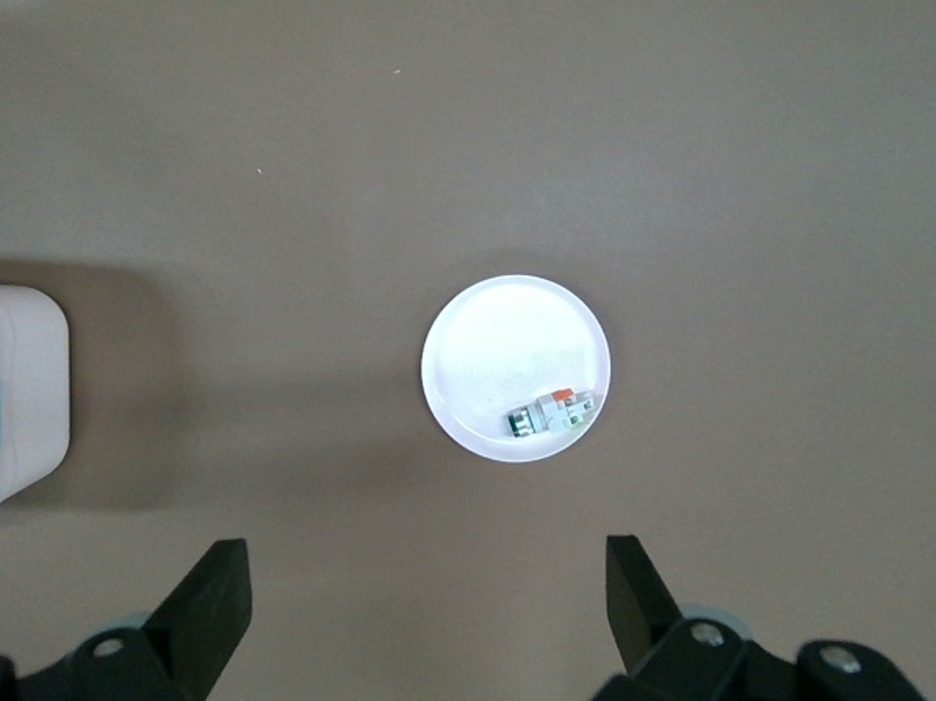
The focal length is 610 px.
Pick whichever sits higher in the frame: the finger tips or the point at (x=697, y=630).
The finger tips
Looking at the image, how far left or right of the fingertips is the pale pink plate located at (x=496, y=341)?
4.3 centimeters to the right
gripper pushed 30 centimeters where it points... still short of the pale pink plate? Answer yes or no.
Yes
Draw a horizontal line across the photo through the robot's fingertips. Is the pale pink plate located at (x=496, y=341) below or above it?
Above
